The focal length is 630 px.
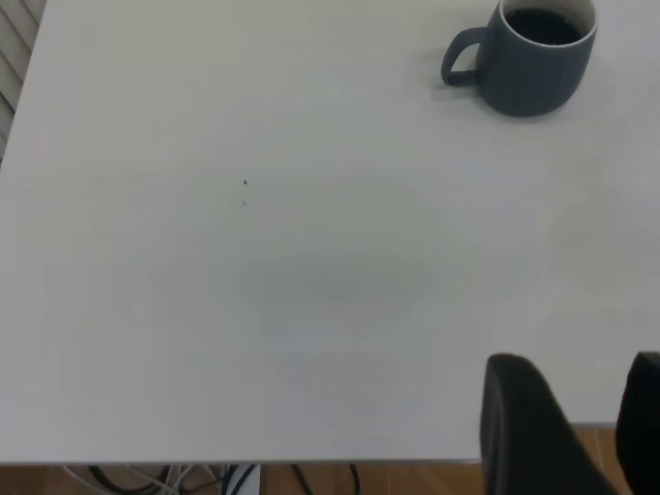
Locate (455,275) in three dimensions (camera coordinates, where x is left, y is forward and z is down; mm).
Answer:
(-97, 521, 17)

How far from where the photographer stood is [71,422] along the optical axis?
47.8cm

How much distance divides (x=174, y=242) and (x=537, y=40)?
1.176ft

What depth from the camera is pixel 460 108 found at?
1.951 ft

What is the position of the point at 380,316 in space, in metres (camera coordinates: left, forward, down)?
(-0.035, 0.507, 0.049)

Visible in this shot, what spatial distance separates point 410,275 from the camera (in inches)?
20.55

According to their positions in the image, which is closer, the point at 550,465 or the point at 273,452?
the point at 550,465

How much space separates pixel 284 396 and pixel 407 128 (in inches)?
10.66

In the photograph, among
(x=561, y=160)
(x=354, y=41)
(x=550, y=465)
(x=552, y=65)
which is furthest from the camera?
(x=354, y=41)

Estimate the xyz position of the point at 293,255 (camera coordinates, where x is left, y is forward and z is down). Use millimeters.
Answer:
(37, 533, 0)

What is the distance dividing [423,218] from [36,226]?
335mm

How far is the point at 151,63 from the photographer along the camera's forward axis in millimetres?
630

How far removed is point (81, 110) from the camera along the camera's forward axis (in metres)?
0.606

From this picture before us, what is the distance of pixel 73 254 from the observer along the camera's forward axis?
539 millimetres

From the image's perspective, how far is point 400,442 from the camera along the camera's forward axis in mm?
464

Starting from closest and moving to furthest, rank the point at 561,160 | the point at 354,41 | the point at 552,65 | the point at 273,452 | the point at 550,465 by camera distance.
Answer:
the point at 550,465 → the point at 273,452 → the point at 552,65 → the point at 561,160 → the point at 354,41

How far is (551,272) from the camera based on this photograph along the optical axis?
1.705 feet

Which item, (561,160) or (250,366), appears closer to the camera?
(250,366)

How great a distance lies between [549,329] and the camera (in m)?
0.499

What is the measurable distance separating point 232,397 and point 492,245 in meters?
0.245

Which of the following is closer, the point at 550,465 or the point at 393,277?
the point at 550,465

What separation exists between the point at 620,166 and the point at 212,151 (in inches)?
14.35

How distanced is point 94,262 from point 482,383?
1.088ft
